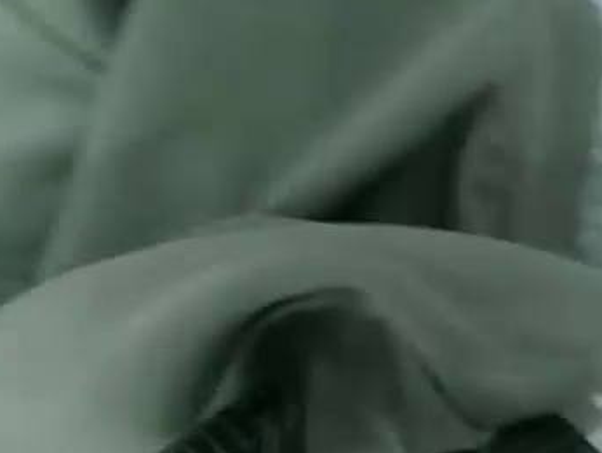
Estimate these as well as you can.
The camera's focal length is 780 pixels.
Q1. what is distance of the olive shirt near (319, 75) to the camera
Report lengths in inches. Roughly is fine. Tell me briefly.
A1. About 6 inches.

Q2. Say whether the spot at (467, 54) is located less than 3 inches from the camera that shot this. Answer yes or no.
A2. No.

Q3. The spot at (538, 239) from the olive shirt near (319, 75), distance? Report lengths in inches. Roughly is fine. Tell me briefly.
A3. I'd say 2 inches.

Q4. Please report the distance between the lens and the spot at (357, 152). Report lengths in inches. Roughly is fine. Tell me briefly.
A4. Close to 6 inches.

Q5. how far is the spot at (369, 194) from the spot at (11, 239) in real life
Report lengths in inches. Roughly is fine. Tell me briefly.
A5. approx 3 inches

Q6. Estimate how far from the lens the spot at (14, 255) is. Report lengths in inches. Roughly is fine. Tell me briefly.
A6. 7 inches.

